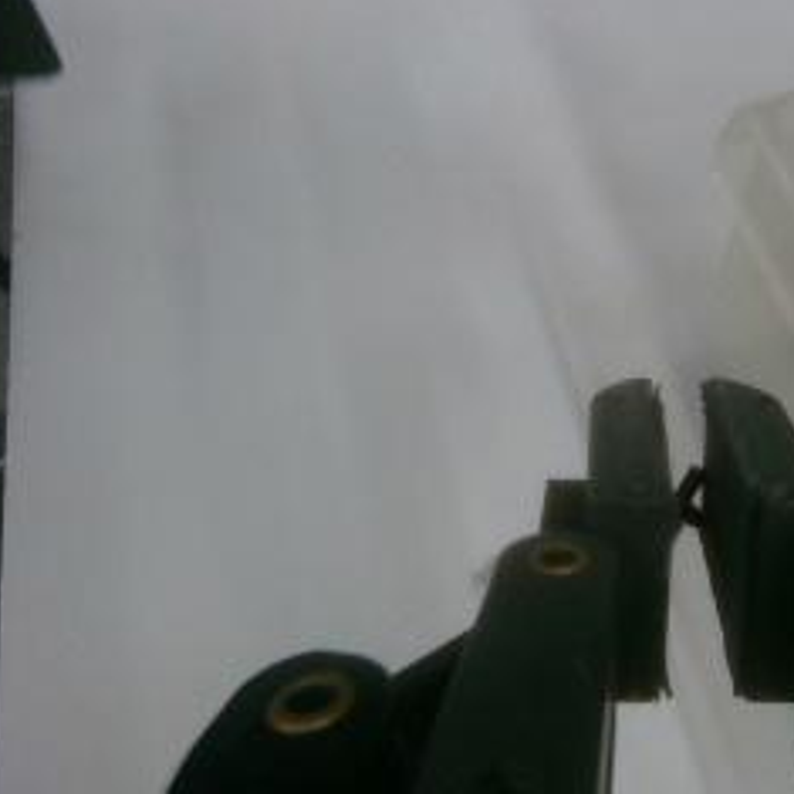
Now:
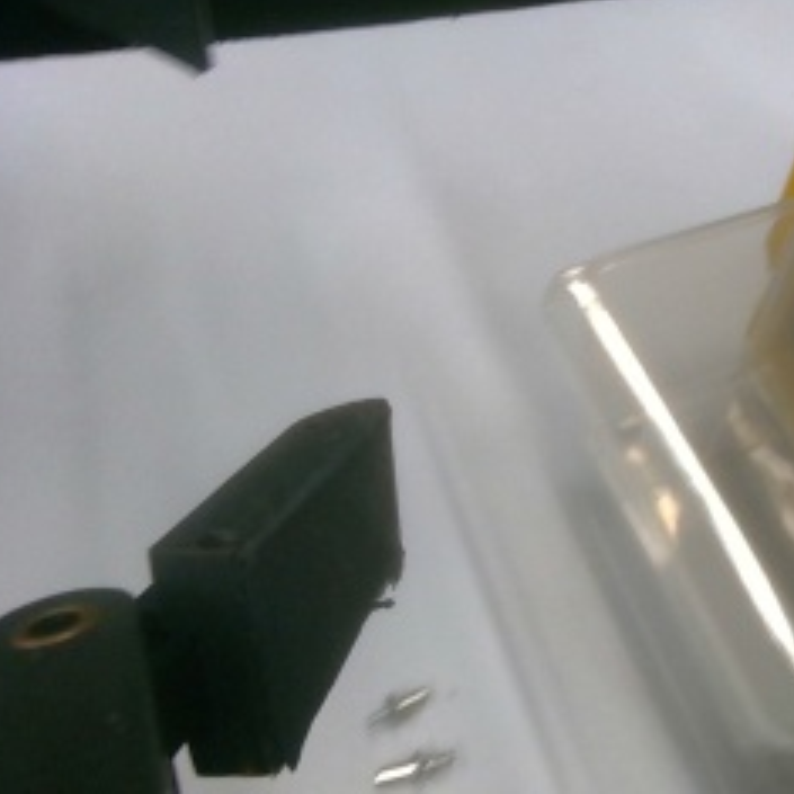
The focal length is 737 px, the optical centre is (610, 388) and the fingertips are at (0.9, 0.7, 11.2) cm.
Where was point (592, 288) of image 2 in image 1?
[768, 131]
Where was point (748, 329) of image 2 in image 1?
out of view
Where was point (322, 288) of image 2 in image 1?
[429, 134]
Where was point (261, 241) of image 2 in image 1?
[366, 79]
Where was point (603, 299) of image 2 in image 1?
[776, 144]
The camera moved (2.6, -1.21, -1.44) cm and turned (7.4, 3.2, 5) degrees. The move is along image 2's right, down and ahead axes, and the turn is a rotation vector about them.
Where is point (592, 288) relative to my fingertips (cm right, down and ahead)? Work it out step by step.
Match in image 1: (768, 131)
Lens distortion: small
Corrected for the turn = (768, 131) rotated by (-7.4, -3.2, -5) degrees = (703, 225)
Disparity in x = 703 − 592 = 111 px
Pixels from centre = 703 − 610 = 93 px
Depth = (focal length × move right − pixels from centre × move ahead) ÷ disparity = (737 × 2.6 − 93 × (-1.44)) ÷ 111 = (1916.2 − (-133.92)) ÷ 111 = 2050.12 ÷ 111 = 18.5 cm
Right of the camera = (x − centre x) × depth ÷ focal length = (592 − 610) × 18.5 ÷ 737 = -0.5 cm
Down from the camera = (y − centre y) × depth ÷ focal length = (288 − 388) × 18.5 ÷ 737 = -2.5 cm
From the fingertips = (right, down, depth) − fingertips = (-0.5, -2.5, 18.5) − (0.9, 0.7, 11.2) = (-1.4, -3.2, 7.3) cm
If I closed now, would that point be between the fingertips? no
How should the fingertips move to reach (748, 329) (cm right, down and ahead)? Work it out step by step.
Match in image 1: out of view, so can't triangulate
Depth ≈ 23.6 cm
Right of the camera = (x − centre x) × depth ÷ focal length = (748 − 610) × 23.6 ÷ 737 = 4.4 cm
Down from the camera = (y − centre y) × depth ÷ focal length = (329 − 388) × 23.6 ÷ 737 = -1.9 cm
From the fingertips = (right, down, depth) − fingertips = (4.4, -1.9, 23.6) − (0.9, 0.7, 11.2) = (3.5, -2.6, 12.4) cm
If I closed now, would that point be between the fingertips? no
